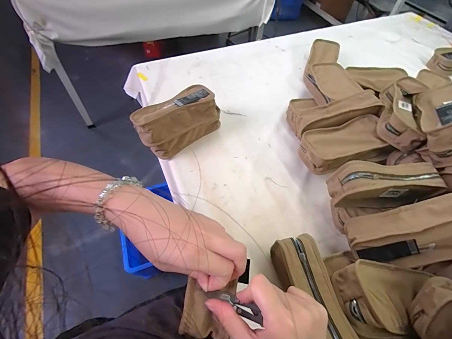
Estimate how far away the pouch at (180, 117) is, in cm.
56.8
